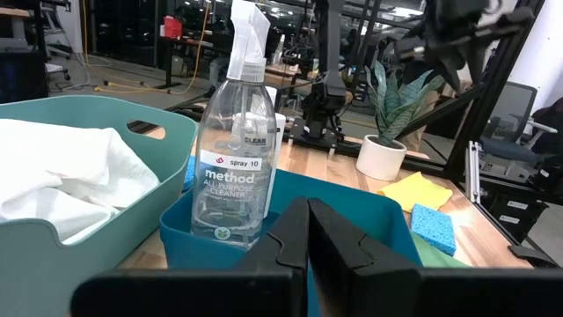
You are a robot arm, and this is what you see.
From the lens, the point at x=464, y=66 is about 45.7 centimeters away.
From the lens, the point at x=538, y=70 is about 339.7 centimeters away.
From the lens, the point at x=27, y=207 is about 22.4 centimeters away.
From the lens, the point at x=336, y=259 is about 6.7 centimeters away.
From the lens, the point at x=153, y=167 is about 40.0 centimeters away.
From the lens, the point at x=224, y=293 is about 3.5 centimeters away.
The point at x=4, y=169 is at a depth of 23.1 centimeters.
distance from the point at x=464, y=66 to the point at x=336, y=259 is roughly 51.2 centimeters
